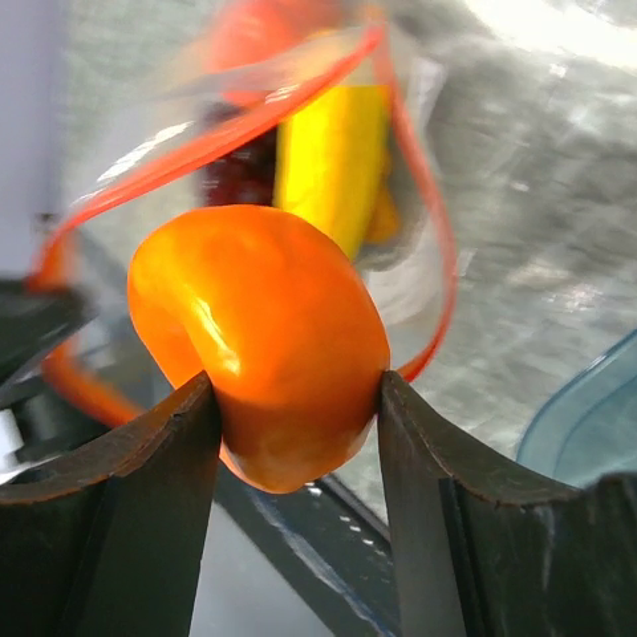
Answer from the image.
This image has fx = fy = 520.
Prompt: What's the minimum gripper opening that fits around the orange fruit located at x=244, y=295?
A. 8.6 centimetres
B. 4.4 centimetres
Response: B

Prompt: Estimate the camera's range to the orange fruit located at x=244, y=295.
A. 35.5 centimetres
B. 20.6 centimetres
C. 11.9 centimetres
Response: C

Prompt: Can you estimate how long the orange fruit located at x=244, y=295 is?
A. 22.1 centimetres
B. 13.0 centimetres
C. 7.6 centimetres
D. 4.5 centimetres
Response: C

